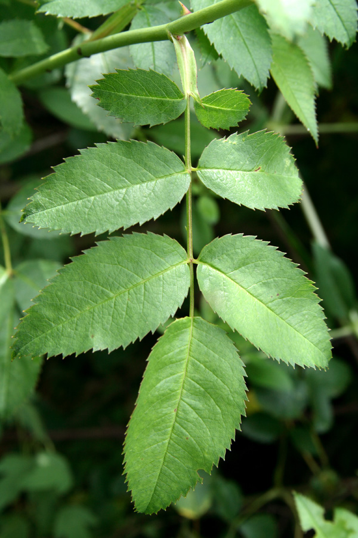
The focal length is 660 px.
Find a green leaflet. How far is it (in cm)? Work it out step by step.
Location: (184, 412)
Endpoints: (148, 513), (212, 326)
Size in pixels = sqrt((212 - 148)^2 + (513 - 326)^2) = 198 px
Real size ≈ 3.8 cm
Distance from the camera = focal length * real size / size in pixels = 660 * 3.8 / 198 = 12.7 cm
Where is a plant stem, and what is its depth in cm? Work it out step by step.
Location: (188, 202)
Endpoints: (187, 95), (192, 315)
Size in pixels = sqrt((192 - 187)^2 + (315 - 95)^2) = 220 px
Real size ≈ 4.6 cm
Distance from the camera = focal length * real size / size in pixels = 660 * 4.6 / 220 = 13.8 cm
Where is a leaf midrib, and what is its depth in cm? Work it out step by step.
Location: (176, 412)
Endpoints: (145, 509), (192, 317)
Size in pixels = sqrt((192 - 145)^2 + (509 - 317)^2) = 198 px
Real size ≈ 3.8 cm
Distance from the camera = focal length * real size / size in pixels = 660 * 3.8 / 198 = 12.7 cm
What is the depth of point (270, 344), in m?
0.13
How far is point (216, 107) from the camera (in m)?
0.13
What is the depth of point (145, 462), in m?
0.12
